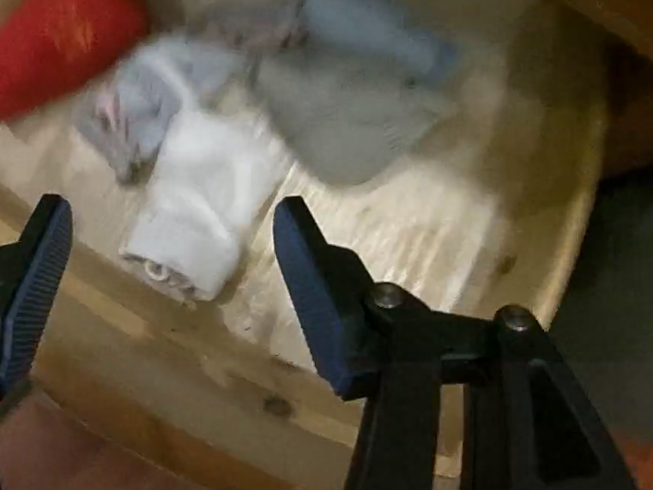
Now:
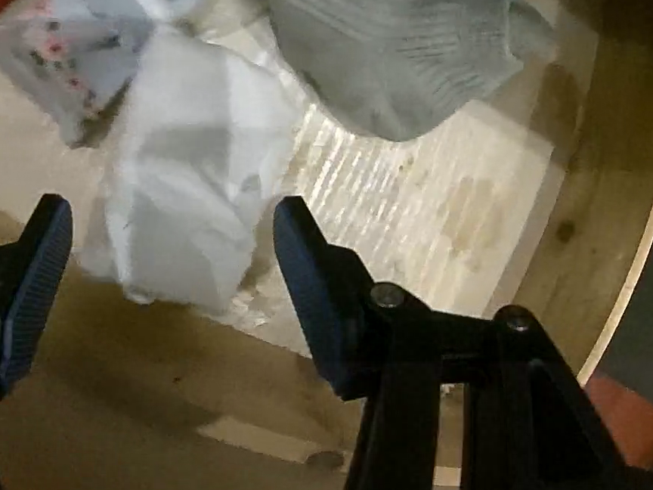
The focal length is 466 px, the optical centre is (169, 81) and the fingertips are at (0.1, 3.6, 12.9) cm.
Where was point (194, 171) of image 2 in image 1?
[204, 203]
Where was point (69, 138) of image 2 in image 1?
[120, 178]
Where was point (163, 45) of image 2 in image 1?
[189, 114]
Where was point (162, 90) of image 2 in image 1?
[186, 144]
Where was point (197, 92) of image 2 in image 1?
[209, 146]
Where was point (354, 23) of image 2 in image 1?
[319, 101]
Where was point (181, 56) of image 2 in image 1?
[200, 122]
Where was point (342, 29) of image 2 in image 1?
[312, 106]
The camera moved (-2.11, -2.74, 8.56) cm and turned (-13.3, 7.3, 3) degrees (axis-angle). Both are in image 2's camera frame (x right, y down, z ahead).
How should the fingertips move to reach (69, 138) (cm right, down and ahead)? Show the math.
Match in image 1: (120, 178)
Lens distortion: small
With the camera's turn undone = (120, 178) rotated by (13.3, -7.3, -3) degrees = (63, 73)
Disparity in y = 73 - 138 = -65 px
Pixels from centre = 73 - 81 = -8 px
Depth = (focal length × move down - pixels from centre × move ahead) / disparity = (466 × (-2.74) - (-8) × 8.56) / (-65) = (-1276.84 - (-68.48)) / (-65) = -1208.36 / (-65) = 18.6 cm
Right of the camera = (x - centre x) × depth / focal length = (69 - 169) × 18.6 / 466 = -4.0 cm
Down from the camera = (y - centre y) × depth / focal length = (138 - 81) × 18.6 / 466 = 2.3 cm
From the fingertips = (right, down, depth) - fingertips = (-4.0, 2.3, 18.6) - (0.1, 3.6, 12.9) = (-4.1, -1.3, 5.7) cm
Between the fingers? no
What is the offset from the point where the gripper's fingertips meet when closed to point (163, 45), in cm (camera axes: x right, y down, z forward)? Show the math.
Match in image 1: (189, 114)
Lens distortion: small
With the camera's turn undone = (189, 114) rotated by (13.3, -7.3, -3) degrees = (128, 5)
Disparity in y = 5 - 45 = -40 px
Pixels from centre = 5 - 81 = -76 px
Depth = (focal length × move down - pixels from centre × move ahead) / disparity = (466 × (-2.74) - (-76) × 8.56) / (-40) = (-1276.84 - (-650.56)) / (-40) = -626.28 / (-40) = 15.7 cm
Right of the camera = (x - centre x) × depth / focal length = (163 - 169) × 15.7 / 466 = -0.2 cm
Down from the camera = (y - centre y) × depth / focal length = (45 - 81) × 15.7 / 466 = -1.2 cm
From the fingertips = (right, down, depth) - fingertips = (-0.2, -1.2, 15.7) - (0.1, 3.6, 12.9) = (-0.3, -4.8, 2.8) cm
Between the fingers? no
